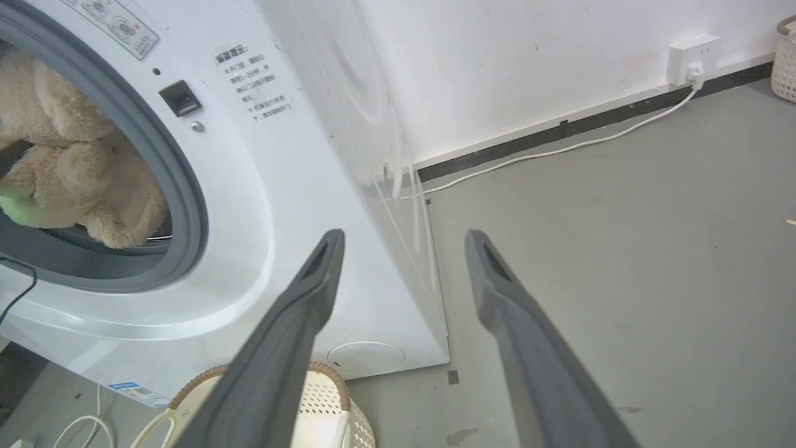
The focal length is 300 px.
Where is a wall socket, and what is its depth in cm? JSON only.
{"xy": [692, 50], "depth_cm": 64.3}
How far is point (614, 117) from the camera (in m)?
0.744
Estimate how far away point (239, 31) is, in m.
0.179
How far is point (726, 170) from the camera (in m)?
0.556
